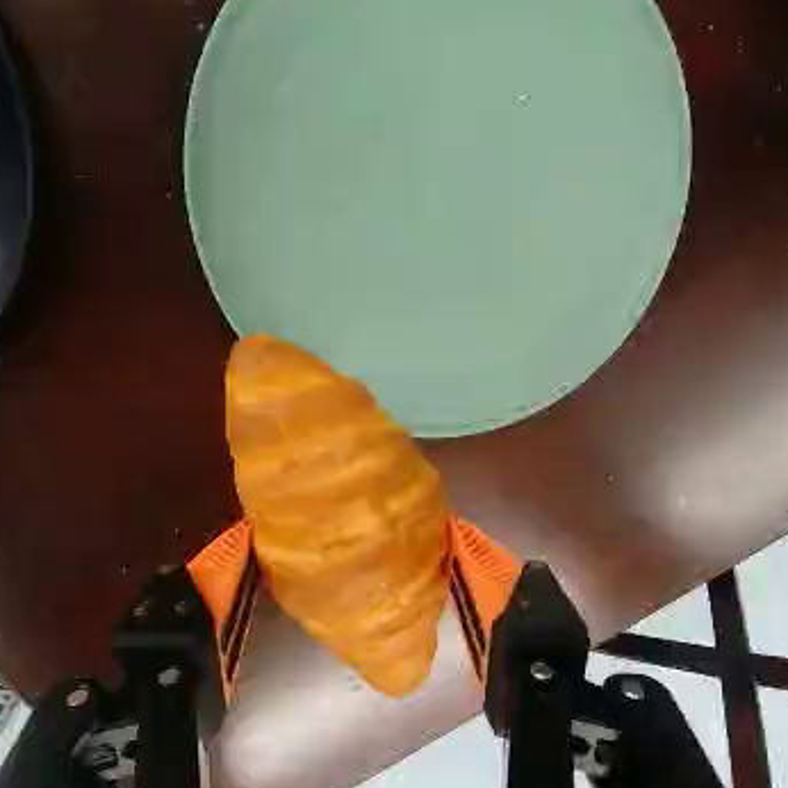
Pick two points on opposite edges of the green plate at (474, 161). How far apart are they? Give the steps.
True span ≈ 25.3 cm
Opposite edges: (219, 16), (664, 270)
Span in the image = √((664 − 219)² + (270 − 16)²) = 512 px
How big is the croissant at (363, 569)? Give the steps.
True span ≈ 12.2 cm
Opposite edges: (300, 348), (399, 694)
Span in the image = √((399 − 300)² + (694 − 348)²) = 360 px
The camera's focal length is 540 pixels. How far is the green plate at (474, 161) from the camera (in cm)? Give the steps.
Distance from the camera = focal length × true span ÷ span in the image = 540 × 25.3 ÷ 512 = 26.7 cm
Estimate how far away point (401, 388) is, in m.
0.31
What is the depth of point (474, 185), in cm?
28.0
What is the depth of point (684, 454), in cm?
34.8
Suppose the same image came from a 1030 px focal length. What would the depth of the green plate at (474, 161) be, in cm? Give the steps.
Distance from the camera = focal length × true span ÷ span in the image = 1030 × 25.3 ÷ 512 = 50.9 cm
